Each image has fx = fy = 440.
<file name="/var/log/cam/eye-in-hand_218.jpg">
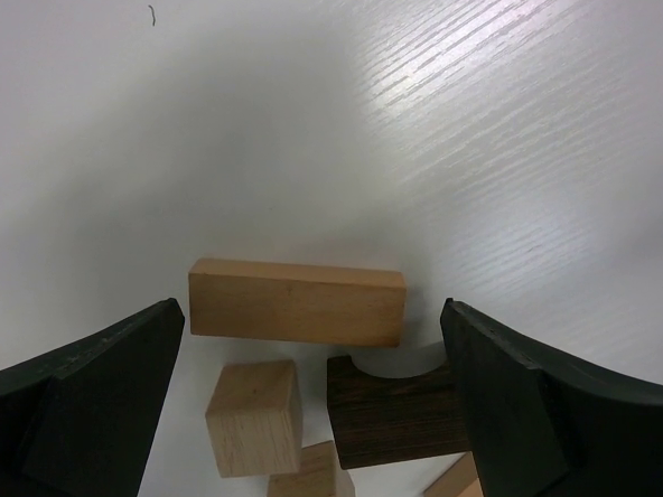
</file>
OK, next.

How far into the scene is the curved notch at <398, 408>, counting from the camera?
14.8 centimeters.
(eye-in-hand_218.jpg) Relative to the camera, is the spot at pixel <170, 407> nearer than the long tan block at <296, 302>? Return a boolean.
False
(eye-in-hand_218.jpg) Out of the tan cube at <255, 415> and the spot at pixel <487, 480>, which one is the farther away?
The tan cube at <255, 415>.
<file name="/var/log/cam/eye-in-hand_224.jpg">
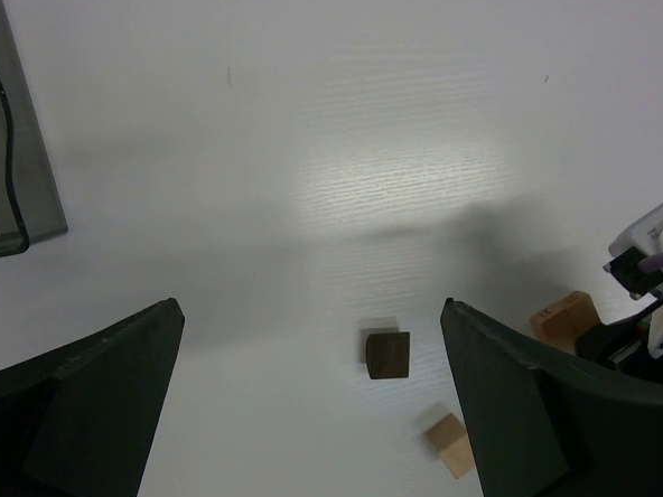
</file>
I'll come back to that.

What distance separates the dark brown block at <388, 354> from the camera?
32.3 centimeters.
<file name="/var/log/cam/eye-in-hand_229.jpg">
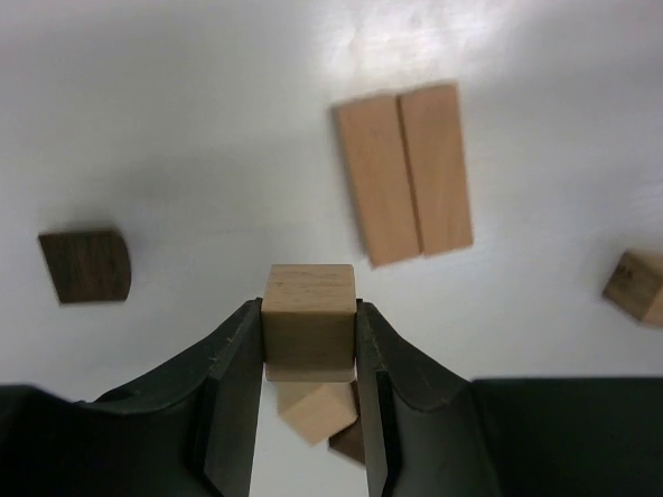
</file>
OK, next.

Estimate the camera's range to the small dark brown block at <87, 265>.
18.9 centimeters.
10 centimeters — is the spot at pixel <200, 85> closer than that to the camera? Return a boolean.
False
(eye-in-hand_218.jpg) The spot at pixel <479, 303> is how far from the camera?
16.5 centimeters.
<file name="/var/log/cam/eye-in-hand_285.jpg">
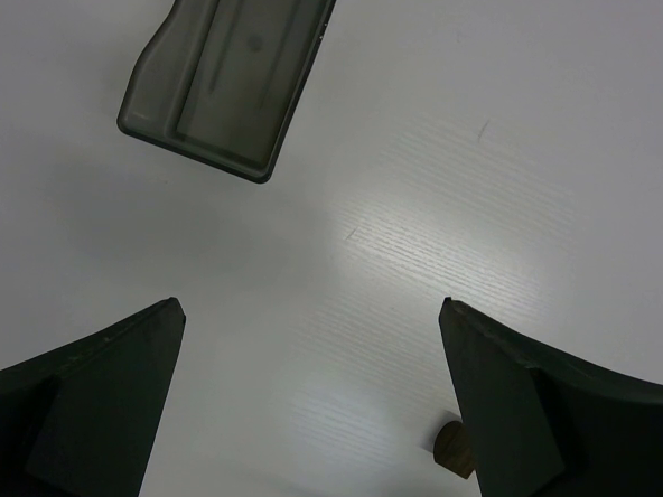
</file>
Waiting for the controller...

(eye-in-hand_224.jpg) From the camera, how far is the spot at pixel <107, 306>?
29.8 centimeters.
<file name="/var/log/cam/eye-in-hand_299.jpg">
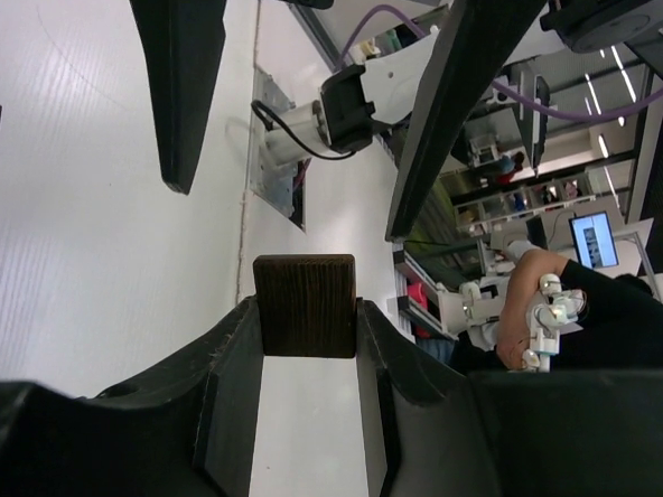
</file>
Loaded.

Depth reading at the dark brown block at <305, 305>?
13.3 centimeters.
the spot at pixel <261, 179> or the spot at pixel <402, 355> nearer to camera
The spot at pixel <402, 355>.
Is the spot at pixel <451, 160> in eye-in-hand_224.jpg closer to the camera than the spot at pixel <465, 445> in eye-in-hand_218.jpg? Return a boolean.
False
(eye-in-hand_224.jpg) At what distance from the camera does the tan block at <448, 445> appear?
33.4 centimeters.
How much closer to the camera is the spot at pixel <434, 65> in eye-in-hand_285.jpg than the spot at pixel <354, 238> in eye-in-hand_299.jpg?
50.2 centimeters.
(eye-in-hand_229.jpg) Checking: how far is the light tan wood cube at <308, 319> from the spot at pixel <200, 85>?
11.1 centimeters.
